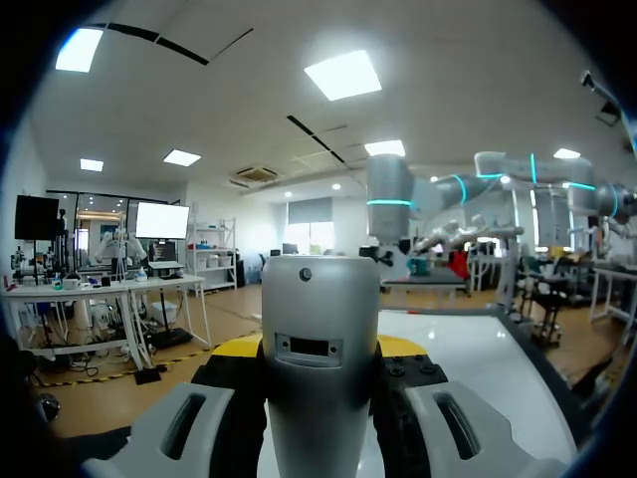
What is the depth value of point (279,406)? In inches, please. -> Somewhere near 2.8 in.
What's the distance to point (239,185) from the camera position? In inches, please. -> Around 191.0 in.
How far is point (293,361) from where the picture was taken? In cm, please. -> Depth: 7.1 cm.
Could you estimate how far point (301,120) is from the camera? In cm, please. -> 236.7 cm from the camera.
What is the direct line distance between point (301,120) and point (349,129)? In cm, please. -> About 69.5 cm.
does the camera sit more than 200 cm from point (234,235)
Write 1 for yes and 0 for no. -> 1
